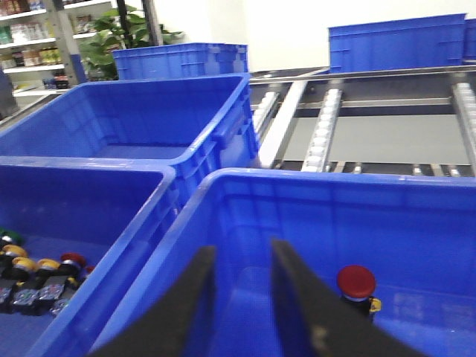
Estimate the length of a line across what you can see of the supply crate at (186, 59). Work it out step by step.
Actual size ≈ 62.2 cm
Edge pixels: (116, 66), (246, 55)
Size in pixels = sqrt((246 - 116)^2 + (66 - 55)^2) = 130 px
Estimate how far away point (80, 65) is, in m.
1.464
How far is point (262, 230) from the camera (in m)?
0.453
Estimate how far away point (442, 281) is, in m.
0.409
